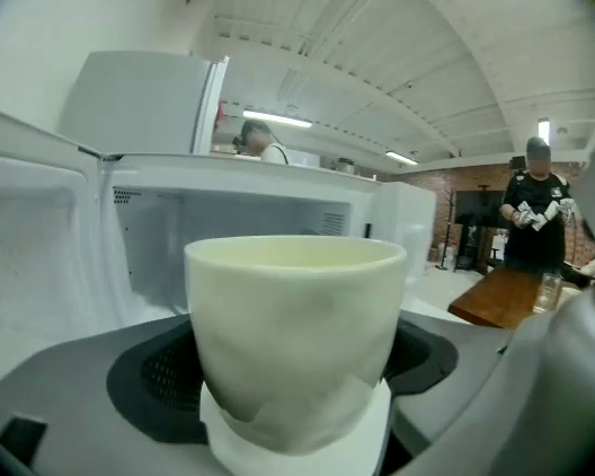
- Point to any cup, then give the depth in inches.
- x=295, y=320, 1.9 inches
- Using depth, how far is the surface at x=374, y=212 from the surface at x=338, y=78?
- About 104.7 inches.
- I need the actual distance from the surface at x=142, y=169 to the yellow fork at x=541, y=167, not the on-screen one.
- Not found.
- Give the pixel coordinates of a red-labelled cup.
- Can't see any red-labelled cup.
